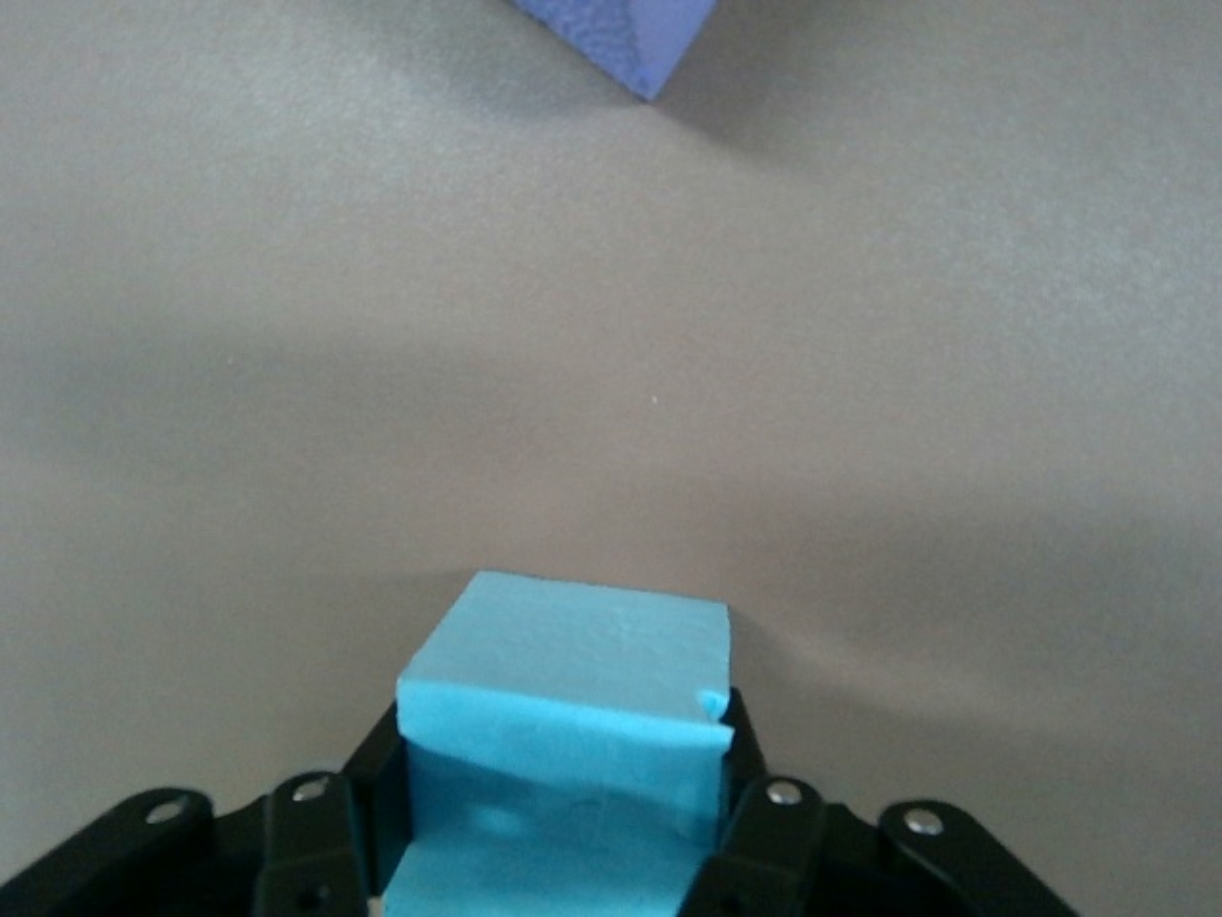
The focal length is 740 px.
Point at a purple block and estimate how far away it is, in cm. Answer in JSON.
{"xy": [638, 39], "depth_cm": 12.6}
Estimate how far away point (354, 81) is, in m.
0.165
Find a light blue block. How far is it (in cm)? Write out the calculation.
Position in the image: (562, 705)
Opposite edges: (410, 743), (721, 760)
Apparent span = √((721 - 410)² + (760 - 743)²) = 311 px
True span ≈ 5.5 cm
Depth = focal length · true span / apparent span = 740 · 5.5 / 311 = 13.1 cm
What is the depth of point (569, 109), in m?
0.161
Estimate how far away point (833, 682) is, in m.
0.178
